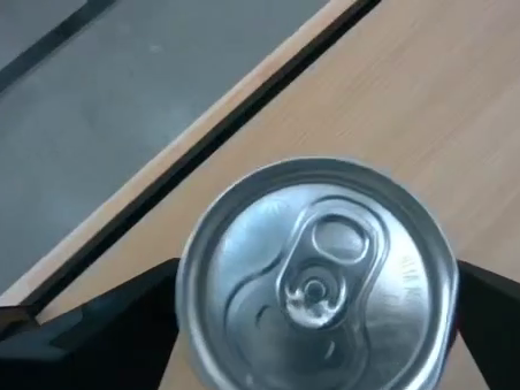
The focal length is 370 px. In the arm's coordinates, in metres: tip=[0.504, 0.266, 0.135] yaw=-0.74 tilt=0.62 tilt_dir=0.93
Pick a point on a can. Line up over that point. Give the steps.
Can: at (318, 277)
Spot straight below the gripper: (318, 275)
Error right in the picture ≈ -0.001 m
Error up in the picture ≈ -0.002 m
Picture right, in the arm's axes = (cos(yaw), sin(yaw)) = (cos(-0.74), sin(-0.74)) = (0.738, -0.674)
Picture up, in the arm's axes = (-sin(yaw), cos(yaw)) = (0.674, 0.738)
Move = error right · picture right + error up · picture up = -0.001 · (0.738, -0.674) + (-0.002) · (0.674, 0.738) = (-0.002, -0.001) m
Goal = tip + move = (0.504, 0.266) + (-0.002, -0.001) = (0.502, 0.265) m
Length of the move = √((-0.002)² + (-0.001)²) = 0.002 m
Lined up already (within 0.02 m)? 0.002 < 0.02, so yes
